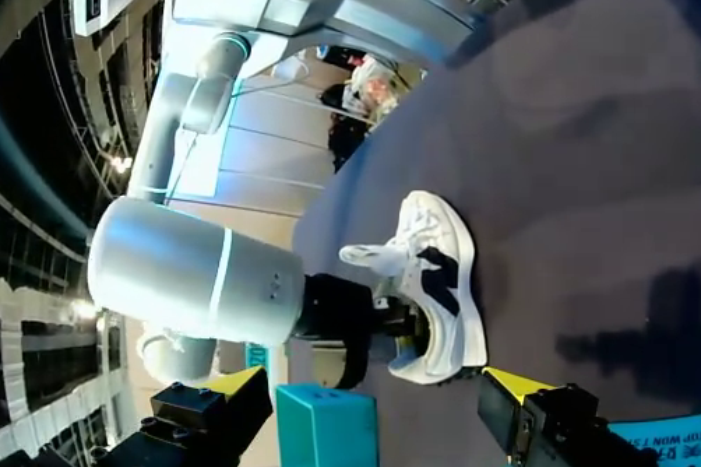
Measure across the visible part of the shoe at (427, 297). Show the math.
Physical span ≈ 20.3 cm
Opposite edges: (397, 229), (460, 369)
Span in the image = √((460 - 397)² + (369 - 229)²) = 154 px
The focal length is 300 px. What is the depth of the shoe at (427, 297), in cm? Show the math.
Distance from the camera = focal length · physical span / span in the image = 300 · 20.3 / 154 = 39.5 cm
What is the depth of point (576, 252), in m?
0.27
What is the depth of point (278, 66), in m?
2.63
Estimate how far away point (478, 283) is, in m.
0.39
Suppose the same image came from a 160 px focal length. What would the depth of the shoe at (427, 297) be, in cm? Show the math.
Distance from the camera = focal length · physical span / span in the image = 160 · 20.3 / 154 = 21.1 cm
